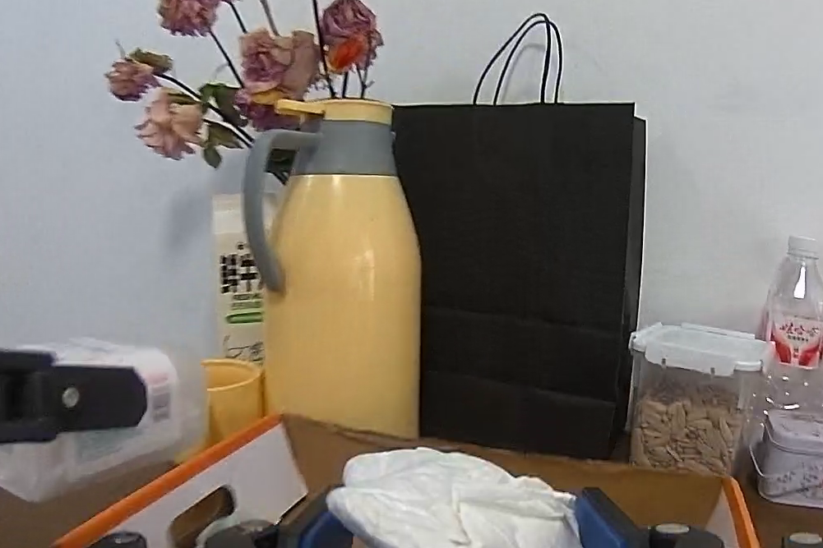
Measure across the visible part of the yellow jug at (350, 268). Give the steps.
True size ≈ 13.1 cm
Edges: (260, 279), (420, 260)
Size in pixels = sqrt((420 - 260)^2 + (279 - 260)^2) = 161 px
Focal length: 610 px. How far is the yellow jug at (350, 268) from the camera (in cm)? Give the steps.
Depth = focal length * true size / size in pixels = 610 * 13.1 / 161 = 49.6 cm
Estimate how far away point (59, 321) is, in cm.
103.9
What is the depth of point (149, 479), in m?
0.470
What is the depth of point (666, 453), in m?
0.509
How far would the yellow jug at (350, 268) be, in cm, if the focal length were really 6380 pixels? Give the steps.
Depth = focal length * true size / size in pixels = 6380 * 13.1 / 161 = 519.1 cm
